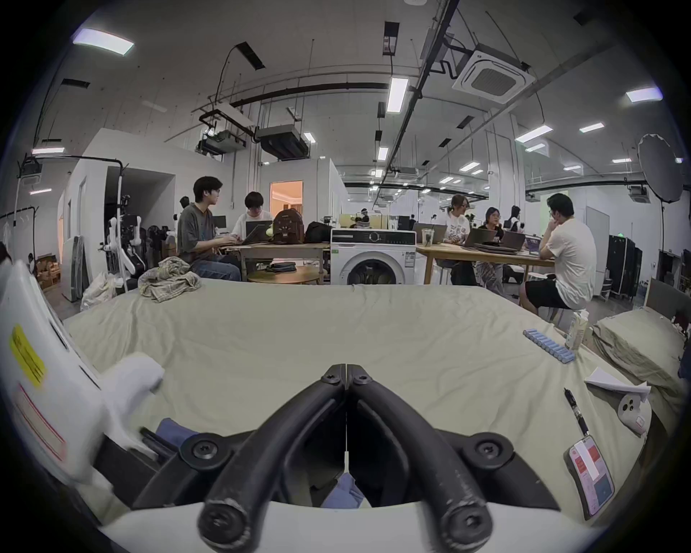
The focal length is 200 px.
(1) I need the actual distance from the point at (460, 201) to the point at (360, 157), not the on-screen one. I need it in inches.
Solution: Straight line: 254.6 inches.
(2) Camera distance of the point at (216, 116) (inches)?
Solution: About 135.6 inches from the camera.
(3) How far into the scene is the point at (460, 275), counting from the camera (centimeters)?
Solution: Depth: 193.2 centimeters.
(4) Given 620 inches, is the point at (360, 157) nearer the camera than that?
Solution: yes
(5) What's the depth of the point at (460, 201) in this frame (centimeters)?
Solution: It's roughly 197.9 centimeters from the lens.
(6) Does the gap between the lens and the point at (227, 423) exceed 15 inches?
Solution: no
